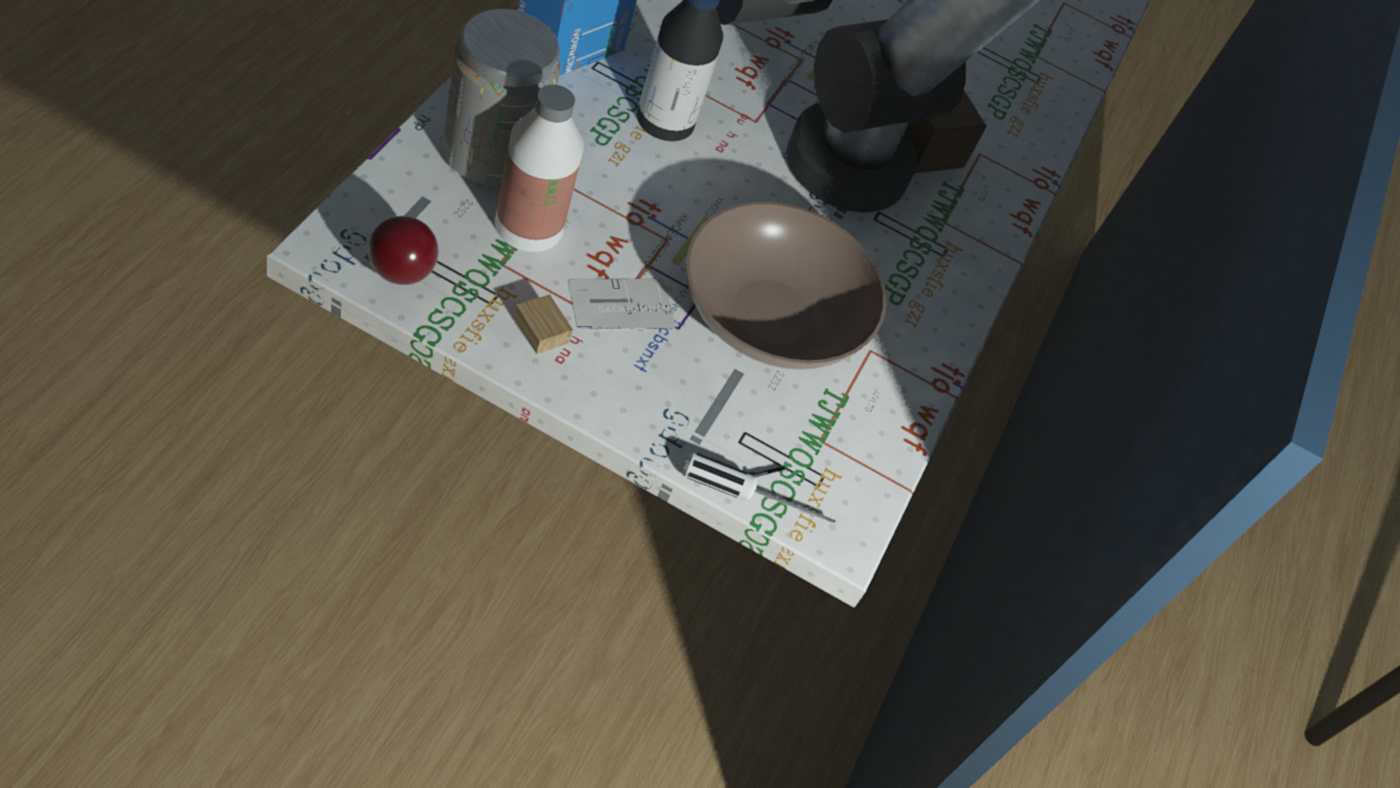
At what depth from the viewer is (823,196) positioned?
4.428 feet

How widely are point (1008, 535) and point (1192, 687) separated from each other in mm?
579

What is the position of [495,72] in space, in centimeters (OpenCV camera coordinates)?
(-16.6, -26.2, 116.3)

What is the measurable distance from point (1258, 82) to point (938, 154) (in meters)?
0.472

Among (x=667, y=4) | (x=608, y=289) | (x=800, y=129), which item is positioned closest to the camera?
(x=608, y=289)

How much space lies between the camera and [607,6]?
134.1cm

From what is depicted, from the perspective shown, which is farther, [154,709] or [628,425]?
[154,709]

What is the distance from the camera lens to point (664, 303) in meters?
1.237

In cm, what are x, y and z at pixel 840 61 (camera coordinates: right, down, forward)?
(12.5, -29.6, 127.2)

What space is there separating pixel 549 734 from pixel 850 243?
2.583 feet

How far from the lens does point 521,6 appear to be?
4.411 ft

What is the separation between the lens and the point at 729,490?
1.125m

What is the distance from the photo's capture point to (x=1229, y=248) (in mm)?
1279

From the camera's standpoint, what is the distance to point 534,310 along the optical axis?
117.6cm

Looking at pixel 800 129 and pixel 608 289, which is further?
pixel 800 129

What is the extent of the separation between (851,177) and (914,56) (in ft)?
0.514

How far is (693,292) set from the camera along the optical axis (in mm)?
1188
